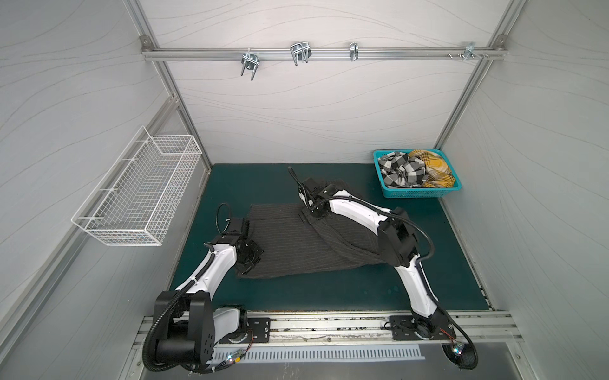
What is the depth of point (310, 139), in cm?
115.8
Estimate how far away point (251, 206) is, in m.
1.070
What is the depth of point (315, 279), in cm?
86.6
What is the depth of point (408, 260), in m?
0.589
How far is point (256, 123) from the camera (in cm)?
108.7
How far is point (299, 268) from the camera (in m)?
0.885
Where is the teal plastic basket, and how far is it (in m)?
(389, 193), 1.065 m
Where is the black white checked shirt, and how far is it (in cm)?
(399, 169), 111.9 cm
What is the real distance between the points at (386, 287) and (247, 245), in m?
0.519
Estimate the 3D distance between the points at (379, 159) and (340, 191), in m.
0.556
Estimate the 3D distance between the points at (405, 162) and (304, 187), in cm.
56.2
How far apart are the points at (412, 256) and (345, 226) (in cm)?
38.3
